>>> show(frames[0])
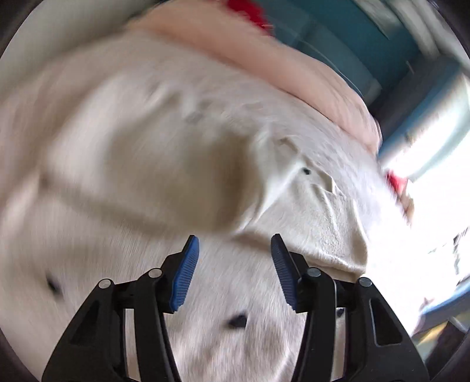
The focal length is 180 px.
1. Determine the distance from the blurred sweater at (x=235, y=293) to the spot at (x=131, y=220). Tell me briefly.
Just about 0.114 m.
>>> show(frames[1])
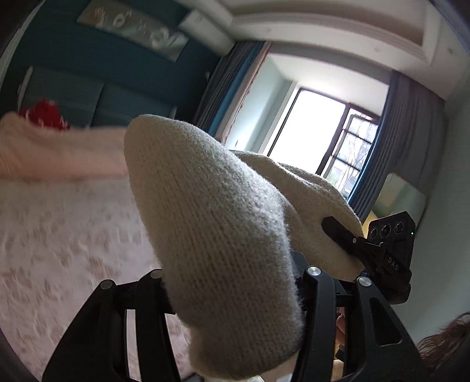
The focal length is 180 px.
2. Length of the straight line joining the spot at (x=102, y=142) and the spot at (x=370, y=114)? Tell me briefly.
About 3.140 m.
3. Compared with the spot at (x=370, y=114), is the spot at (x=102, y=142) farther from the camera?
No.
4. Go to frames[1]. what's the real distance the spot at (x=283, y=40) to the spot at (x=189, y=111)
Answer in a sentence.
It comes to 1.628 m.
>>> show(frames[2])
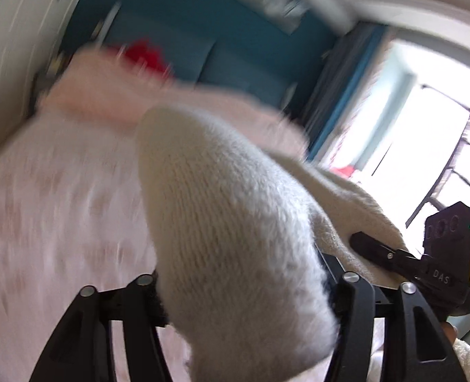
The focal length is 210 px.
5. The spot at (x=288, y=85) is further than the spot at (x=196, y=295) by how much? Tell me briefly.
About 2.020 m.
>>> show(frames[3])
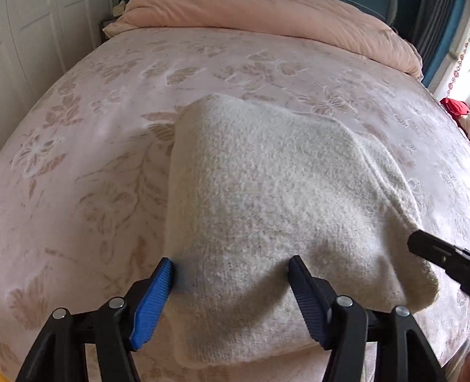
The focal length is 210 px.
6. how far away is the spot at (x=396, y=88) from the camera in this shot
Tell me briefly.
0.591 m from the camera.
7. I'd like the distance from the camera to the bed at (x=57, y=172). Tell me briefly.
Looks like 0.209 m.
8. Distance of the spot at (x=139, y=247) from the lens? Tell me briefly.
0.181 m from the camera.
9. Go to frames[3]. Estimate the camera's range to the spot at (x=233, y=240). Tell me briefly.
Around 0.122 m.
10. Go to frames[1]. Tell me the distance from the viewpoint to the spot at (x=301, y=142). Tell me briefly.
Estimated at 2.583 m.
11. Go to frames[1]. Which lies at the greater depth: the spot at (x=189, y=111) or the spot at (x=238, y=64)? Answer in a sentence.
The spot at (x=189, y=111) is further away.
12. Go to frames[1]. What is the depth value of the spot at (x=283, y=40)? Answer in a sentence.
It's about 1.640 m away.
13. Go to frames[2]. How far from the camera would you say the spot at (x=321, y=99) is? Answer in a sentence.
The camera is 2.119 m from the spot at (x=321, y=99).
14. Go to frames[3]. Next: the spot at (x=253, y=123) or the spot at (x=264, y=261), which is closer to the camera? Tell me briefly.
The spot at (x=264, y=261).
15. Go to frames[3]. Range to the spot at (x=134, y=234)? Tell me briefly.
Maybe 0.187 m.
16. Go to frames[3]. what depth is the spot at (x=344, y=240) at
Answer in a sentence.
The depth is 0.137 m.
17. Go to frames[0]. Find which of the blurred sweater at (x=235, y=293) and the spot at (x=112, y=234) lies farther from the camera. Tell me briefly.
The blurred sweater at (x=235, y=293).
